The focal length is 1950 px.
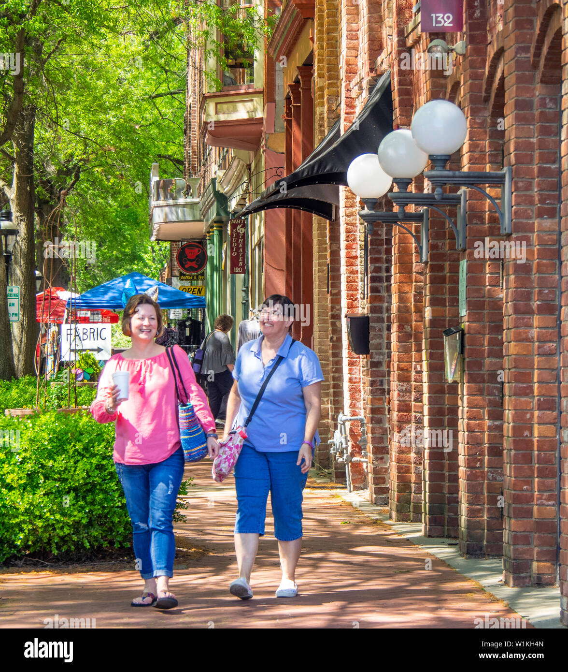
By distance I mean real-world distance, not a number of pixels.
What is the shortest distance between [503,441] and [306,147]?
18.7 metres

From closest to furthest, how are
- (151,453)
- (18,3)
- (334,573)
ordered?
(151,453)
(334,573)
(18,3)

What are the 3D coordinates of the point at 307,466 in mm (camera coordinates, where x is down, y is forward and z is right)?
(818, 12238, 147)

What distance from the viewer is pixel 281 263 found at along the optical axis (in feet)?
116

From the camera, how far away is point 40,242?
55.9 meters

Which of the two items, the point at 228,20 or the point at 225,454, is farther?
the point at 228,20

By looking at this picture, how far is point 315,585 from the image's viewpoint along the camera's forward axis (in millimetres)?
12855

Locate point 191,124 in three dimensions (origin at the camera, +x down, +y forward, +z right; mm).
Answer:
(-8335, 76592, -3621)

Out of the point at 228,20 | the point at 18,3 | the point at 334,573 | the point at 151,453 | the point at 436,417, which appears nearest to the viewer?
the point at 151,453

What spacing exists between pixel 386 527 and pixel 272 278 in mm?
18436

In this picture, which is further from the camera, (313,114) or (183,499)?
(313,114)

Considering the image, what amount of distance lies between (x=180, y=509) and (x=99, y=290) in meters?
18.7

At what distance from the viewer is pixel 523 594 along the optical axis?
1206 centimetres

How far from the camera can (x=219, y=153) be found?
60855mm

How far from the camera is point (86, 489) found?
14.1m

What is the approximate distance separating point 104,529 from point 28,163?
23422 millimetres

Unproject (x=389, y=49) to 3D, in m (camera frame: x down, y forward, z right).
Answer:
(-2.85, 19.37, 1.05)

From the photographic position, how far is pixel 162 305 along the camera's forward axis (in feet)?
127

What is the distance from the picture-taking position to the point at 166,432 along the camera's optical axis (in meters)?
11.5

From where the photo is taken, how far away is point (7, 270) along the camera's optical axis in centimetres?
4155

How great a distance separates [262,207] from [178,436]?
1326cm

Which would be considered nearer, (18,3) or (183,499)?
(183,499)

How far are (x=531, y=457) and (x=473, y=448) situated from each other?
6.65ft
